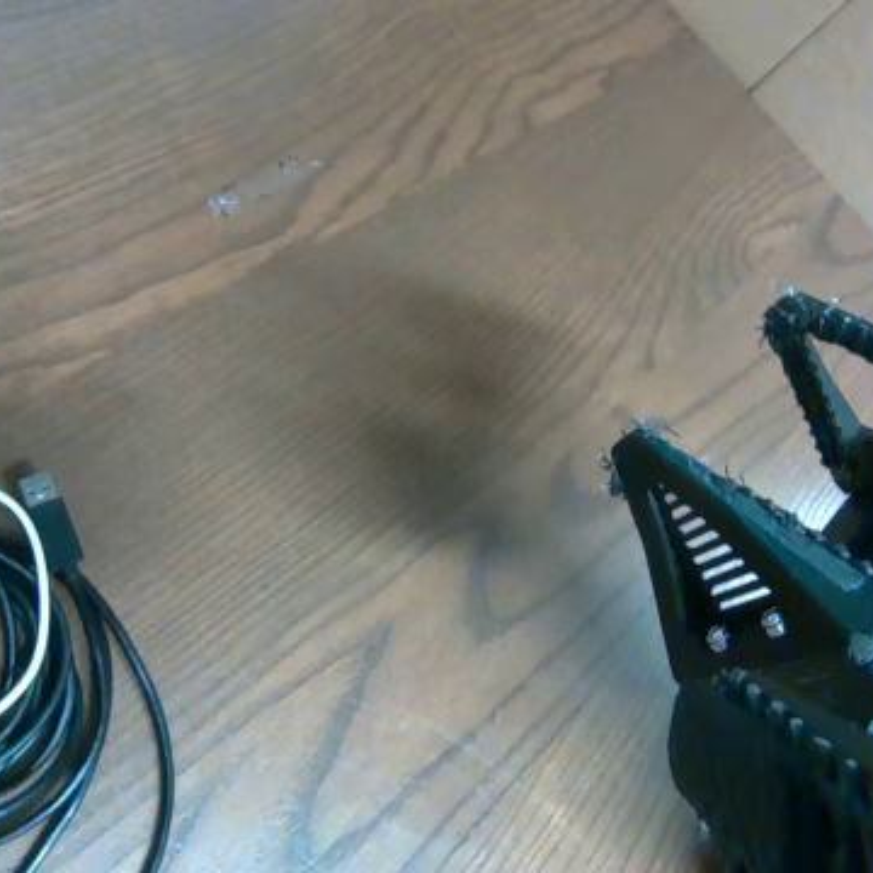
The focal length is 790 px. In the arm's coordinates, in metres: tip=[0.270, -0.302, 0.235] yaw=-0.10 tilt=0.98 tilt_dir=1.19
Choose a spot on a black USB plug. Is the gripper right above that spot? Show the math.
Black USB plug: at (40, 493)
Going straight down, the gripper lands at: (75, 789)
Error right in the image: about -0.030 m
Error up in the image: about 0.108 m
Image right, in the arm's axes = (cos(yaw), sin(yaw)) = (cos(-0.10), sin(-0.10)) = (0.995, -0.100)
Image up, in the arm's axes = (-sin(yaw), cos(yaw)) = (0.100, 0.995)
Move = error right * image right + error up * image up = -0.030 * (0.995, -0.100) + 0.108 * (0.100, 0.995) = (-0.019, 0.110) m
Goal = tip + move = (0.270, -0.302) + (-0.019, 0.110) = (0.251, -0.192) m
Distance to move = sqrt((-0.019)^2 + 0.110^2) = 0.112 m
Lined up (within 0.02 m)? 0.112 >= 0.02, so no
